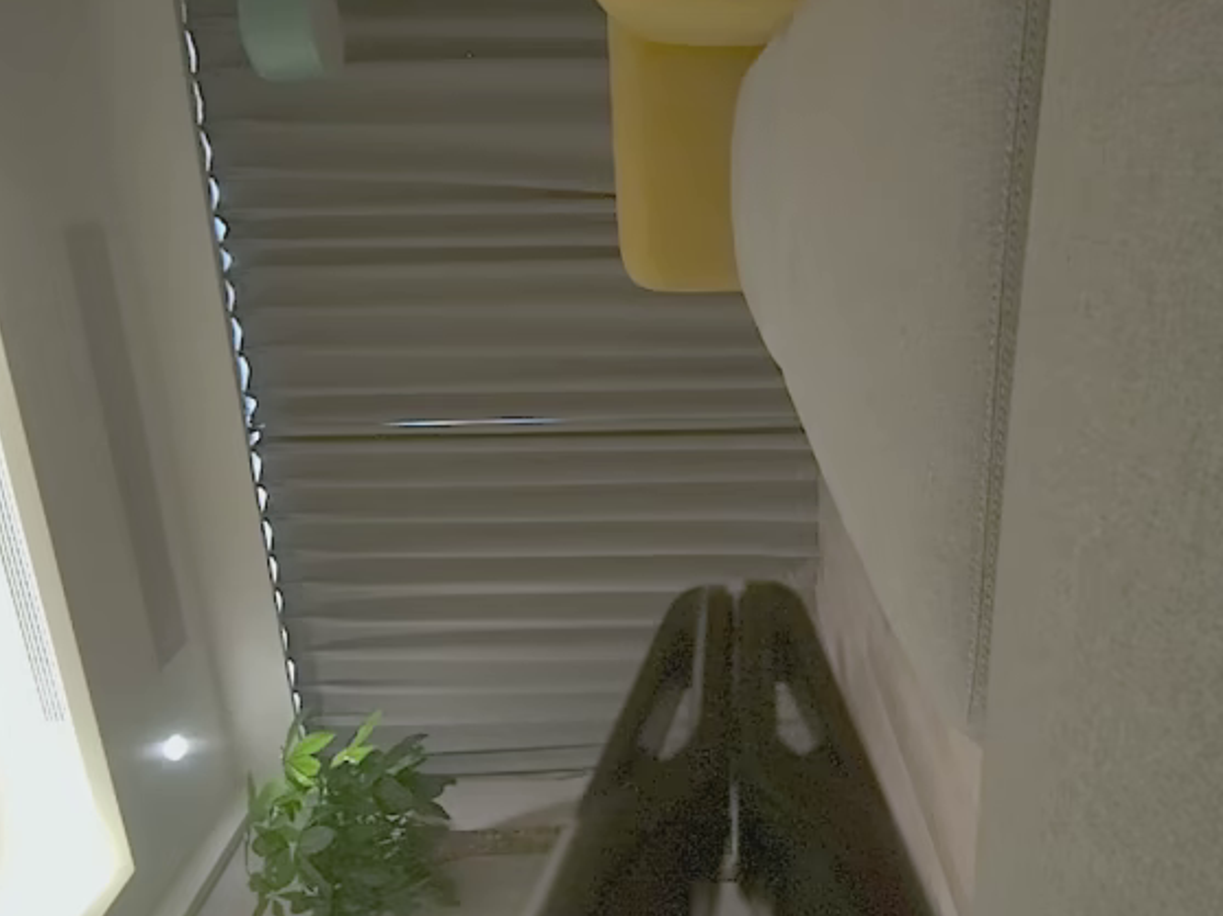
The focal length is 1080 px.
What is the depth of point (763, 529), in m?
4.027
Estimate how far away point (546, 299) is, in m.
3.665
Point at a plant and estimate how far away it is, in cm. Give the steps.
Position in the image: (347, 820)
Opposite edges: (246, 858), (434, 847)
Size in the image = sqrt((434 - 246)**2 + (858 - 847)**2) = 188 px
Actual size ~ 56.5 cm
Depth = focal length * actual size / size in the image = 1080 * 56.5 / 188 = 324.6 cm
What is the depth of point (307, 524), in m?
3.802
